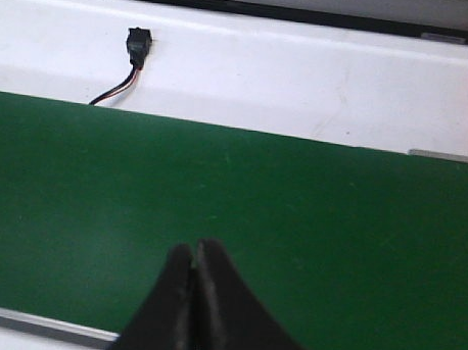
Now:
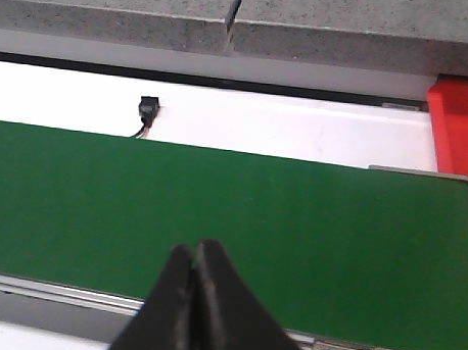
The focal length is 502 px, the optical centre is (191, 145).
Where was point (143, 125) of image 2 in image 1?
[133, 67]
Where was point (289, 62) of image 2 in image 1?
out of view
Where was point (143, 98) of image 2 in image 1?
[131, 31]
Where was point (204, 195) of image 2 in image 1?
[208, 191]
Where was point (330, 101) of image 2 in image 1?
[358, 31]
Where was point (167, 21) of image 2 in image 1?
out of view
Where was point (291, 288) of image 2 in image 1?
[312, 324]
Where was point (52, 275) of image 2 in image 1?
[28, 304]
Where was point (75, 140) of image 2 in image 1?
[47, 111]
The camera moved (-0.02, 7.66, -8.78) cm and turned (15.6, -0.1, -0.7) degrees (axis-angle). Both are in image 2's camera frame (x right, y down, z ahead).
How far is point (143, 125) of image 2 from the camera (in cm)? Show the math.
Same point in image 1: (133, 67)
Lens distortion: small
Corrected for the turn = (133, 67) rotated by (-15.6, 0.1, 0.7) degrees = (134, 204)
Shift in y = 204 - 125 = 79 px
Pixels from centre = 204 - 145 = 59 px
Depth = (focal length * move down - pixels from centre * move ahead) / shift = (502 * 7.66 - 59 * (-8.78)) / 79 = (3845.32 - (-518.02)) / 79 = 4363.34 / 79 = 55.2 cm
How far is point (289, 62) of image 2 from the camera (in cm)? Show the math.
Same point in image 1: out of view, so can't triangulate
Depth by eye ~ 55.8 cm
